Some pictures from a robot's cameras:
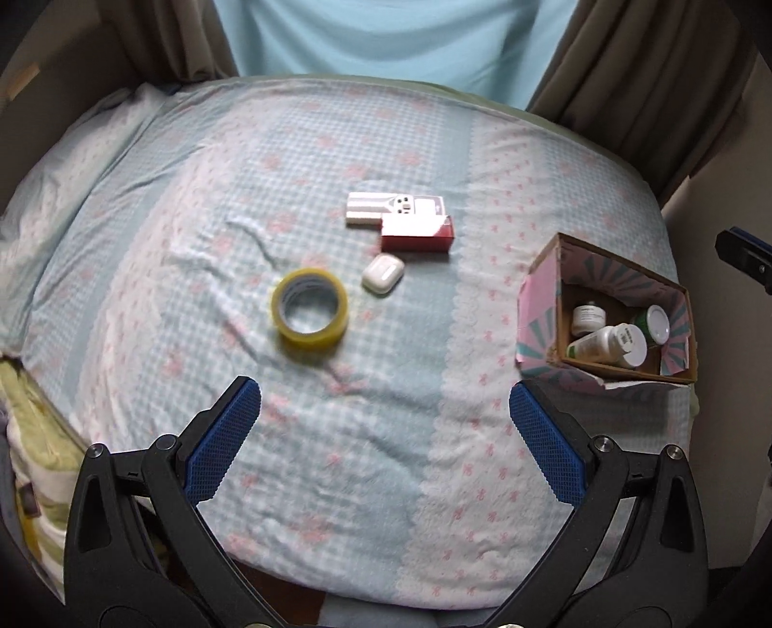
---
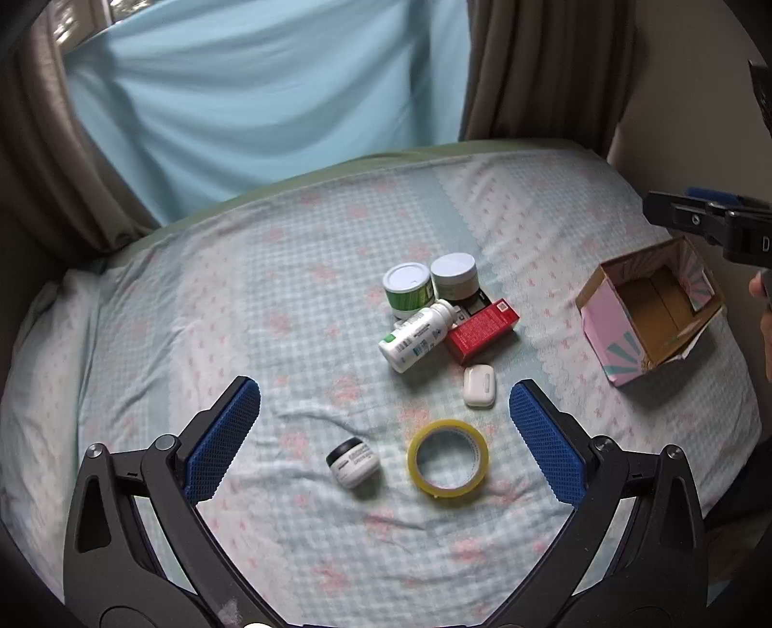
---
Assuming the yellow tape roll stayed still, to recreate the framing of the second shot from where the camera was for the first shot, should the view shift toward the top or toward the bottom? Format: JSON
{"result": "toward the top"}

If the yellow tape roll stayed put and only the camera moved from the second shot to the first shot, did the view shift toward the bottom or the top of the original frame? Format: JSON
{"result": "the bottom"}

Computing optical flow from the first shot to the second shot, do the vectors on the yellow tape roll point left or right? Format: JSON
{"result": "right"}

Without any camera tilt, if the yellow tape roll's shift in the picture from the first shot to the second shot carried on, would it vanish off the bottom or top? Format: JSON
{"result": "bottom"}

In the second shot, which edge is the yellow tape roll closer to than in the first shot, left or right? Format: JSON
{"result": "right"}

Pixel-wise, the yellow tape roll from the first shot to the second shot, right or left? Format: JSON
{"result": "right"}

